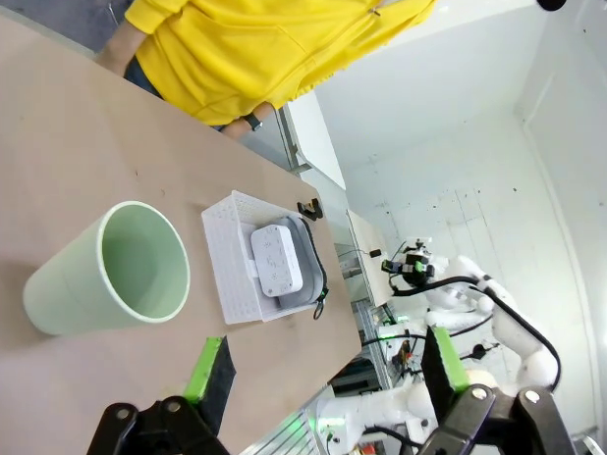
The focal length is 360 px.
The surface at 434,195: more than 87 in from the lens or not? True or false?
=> True.
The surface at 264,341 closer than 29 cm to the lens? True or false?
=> False.
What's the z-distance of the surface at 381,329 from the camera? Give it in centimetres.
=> Around 212.4 cm.
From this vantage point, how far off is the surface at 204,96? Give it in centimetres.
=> Around 72.1 cm.
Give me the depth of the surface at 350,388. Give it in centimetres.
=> Around 242.1 cm.
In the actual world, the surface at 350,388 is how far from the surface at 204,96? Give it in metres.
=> Around 2.318 m.
